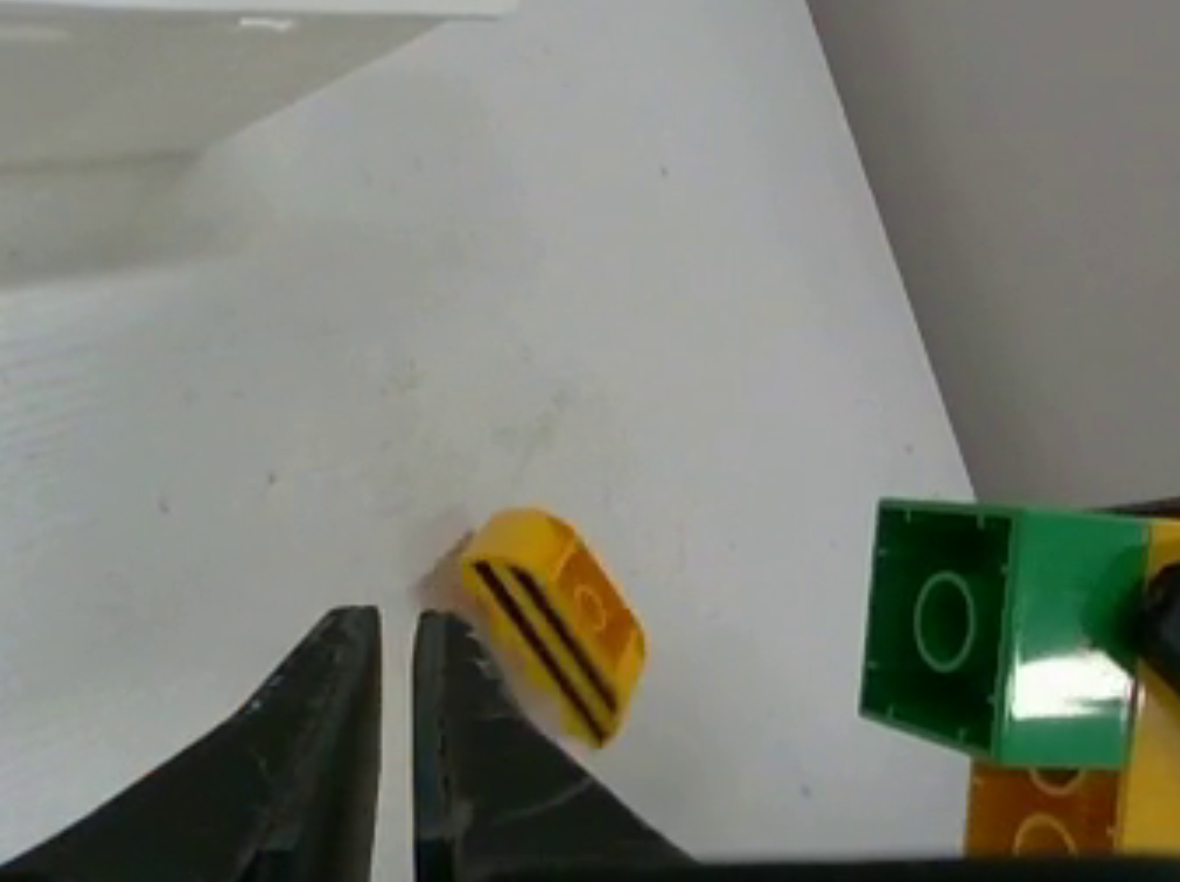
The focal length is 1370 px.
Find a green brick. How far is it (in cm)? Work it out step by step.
Position in the image: (1003, 607)
Opposite edges: (870, 623), (1132, 647)
Apparent size = sqrt((1132 - 870)^2 + (647 - 623)^2) = 263 px
Actual size ≈ 3.3 cm
Distance = focal length * actual size / apparent size = 1370 * 3.3 / 263 = 17.2 cm
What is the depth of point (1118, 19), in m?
0.600
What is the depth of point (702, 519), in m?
0.466
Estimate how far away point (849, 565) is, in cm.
53.6
